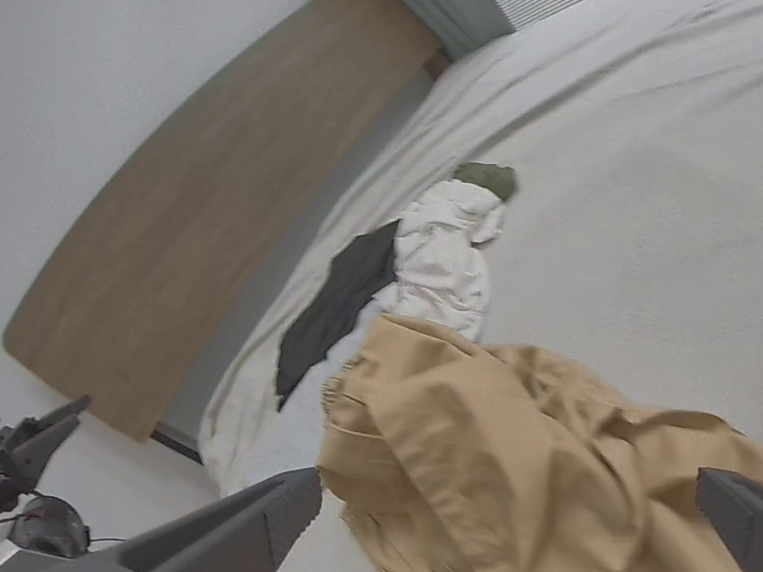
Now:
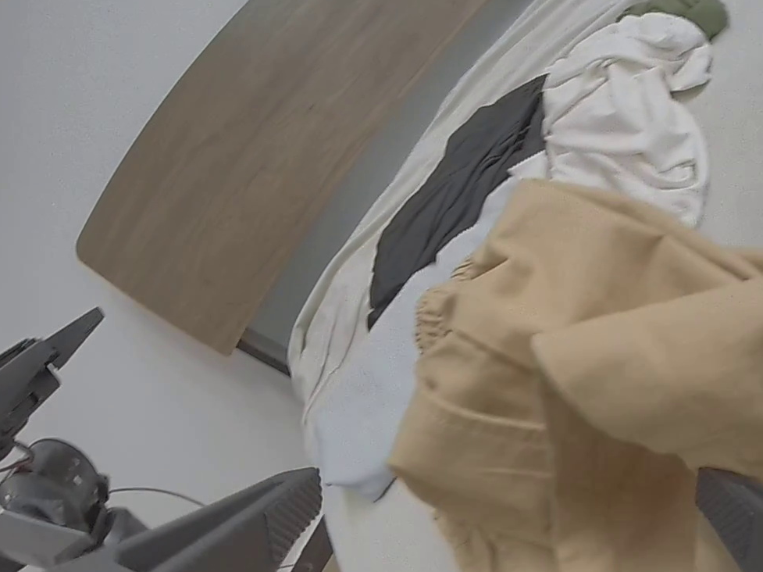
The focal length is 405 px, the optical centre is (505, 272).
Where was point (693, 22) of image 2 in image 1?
[492, 191]
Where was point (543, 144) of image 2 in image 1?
[395, 278]
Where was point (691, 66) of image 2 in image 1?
[487, 224]
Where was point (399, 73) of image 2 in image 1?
[288, 194]
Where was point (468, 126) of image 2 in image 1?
[347, 253]
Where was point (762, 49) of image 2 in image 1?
[530, 213]
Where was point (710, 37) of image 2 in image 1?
[504, 199]
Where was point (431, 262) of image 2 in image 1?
[323, 358]
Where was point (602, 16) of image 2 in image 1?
[444, 166]
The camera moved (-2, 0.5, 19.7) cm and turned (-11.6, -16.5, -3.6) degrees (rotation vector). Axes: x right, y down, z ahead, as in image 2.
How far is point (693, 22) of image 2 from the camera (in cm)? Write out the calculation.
Same point in image 1: (492, 191)
Lens distortion: too large to triangulate
Depth by eye ≈ 30.8 cm
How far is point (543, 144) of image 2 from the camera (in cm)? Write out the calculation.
Same point in image 1: (395, 278)
Lens distortion: small
Corrected for the turn = (395, 278) rotated by (11.6, 16.5, 3.6) degrees = (516, 193)
Shift in y = 193 − 144 = 49 px
Pixels from centre = 193 − 272 = -79 px
Depth = (focal length × move down − pixels from centre × move ahead) ÷ shift = (405 × 0.5 − (-79) × 19.7) ÷ 49 = (202.5 − (-1556.3)) ÷ 49 = 1758.8 ÷ 49 = 35.9 cm
